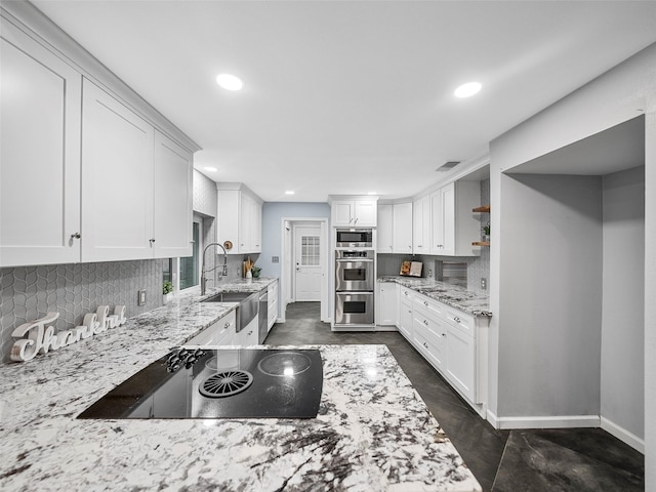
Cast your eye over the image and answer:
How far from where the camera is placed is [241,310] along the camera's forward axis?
9.54 feet

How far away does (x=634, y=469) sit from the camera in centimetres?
183

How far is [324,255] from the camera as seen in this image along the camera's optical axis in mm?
5434

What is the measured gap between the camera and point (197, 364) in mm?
1316

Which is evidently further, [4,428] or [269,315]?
[269,315]

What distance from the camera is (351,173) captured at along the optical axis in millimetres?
3451

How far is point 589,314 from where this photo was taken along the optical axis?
229 centimetres

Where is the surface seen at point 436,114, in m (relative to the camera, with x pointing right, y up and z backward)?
(0.76, 0.92, -1.92)

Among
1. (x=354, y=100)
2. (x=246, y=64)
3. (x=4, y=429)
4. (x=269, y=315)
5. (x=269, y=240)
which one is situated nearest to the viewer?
(x=4, y=429)

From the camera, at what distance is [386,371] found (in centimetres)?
121

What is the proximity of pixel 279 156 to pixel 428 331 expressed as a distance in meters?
2.76

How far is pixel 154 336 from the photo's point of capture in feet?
5.55

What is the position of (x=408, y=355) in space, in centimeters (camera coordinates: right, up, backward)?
(113, -153, -385)

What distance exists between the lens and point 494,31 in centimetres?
117

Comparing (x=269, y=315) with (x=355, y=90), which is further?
(x=269, y=315)

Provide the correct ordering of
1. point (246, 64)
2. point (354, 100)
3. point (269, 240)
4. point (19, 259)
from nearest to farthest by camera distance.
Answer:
point (19, 259), point (246, 64), point (354, 100), point (269, 240)

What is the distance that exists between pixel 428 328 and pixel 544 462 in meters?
1.64

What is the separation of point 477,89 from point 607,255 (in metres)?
1.86

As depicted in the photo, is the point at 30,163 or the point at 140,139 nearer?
the point at 30,163

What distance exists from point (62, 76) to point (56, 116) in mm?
192

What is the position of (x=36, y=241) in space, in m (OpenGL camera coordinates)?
(-1.17, 0.02, -1.10)

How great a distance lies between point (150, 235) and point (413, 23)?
1911mm

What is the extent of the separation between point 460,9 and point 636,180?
2.08 m
